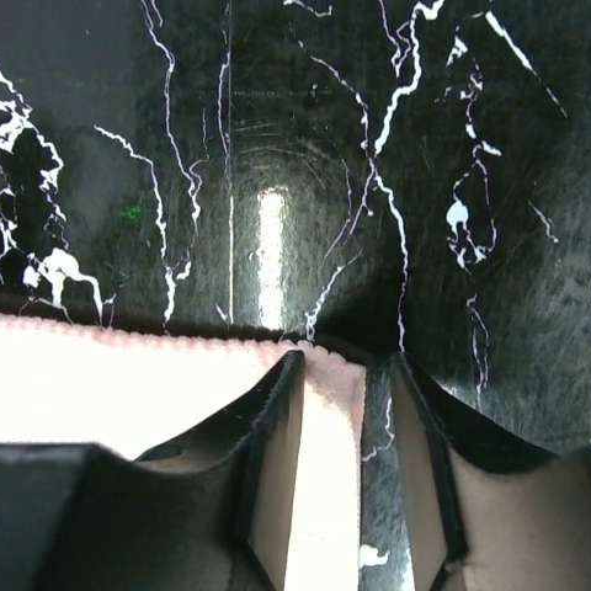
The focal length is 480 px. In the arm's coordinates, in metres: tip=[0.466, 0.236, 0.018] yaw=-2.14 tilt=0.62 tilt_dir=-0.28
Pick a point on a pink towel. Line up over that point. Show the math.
Pink towel: pixel (36, 381)
Where the gripper would land: (349, 357)
Offset right in the image ~ -0.115 m
Offset up in the image ~ -0.015 m
Image right, in the arm's axes = (cos(yaw), sin(yaw)) = (cos(-2.14), sin(-2.14)) = (-0.539, -0.842)
Image up, in the arm's axes = (-sin(yaw), cos(yaw)) = (0.842, -0.539)
Move = offset right * image right + offset up * image up = -0.115 * (-0.539, -0.842) + (-0.015) * (0.842, -0.539) = (0.049, 0.105) m
New position = tip + move = (0.466, 0.236) + (0.049, 0.105) = (0.515, 0.341) m
Length of the move = sqrt(0.049**2 + 0.105**2) = 0.116 m
Already lined up (within 0.02 m)? 0.116 >= 0.02, so no
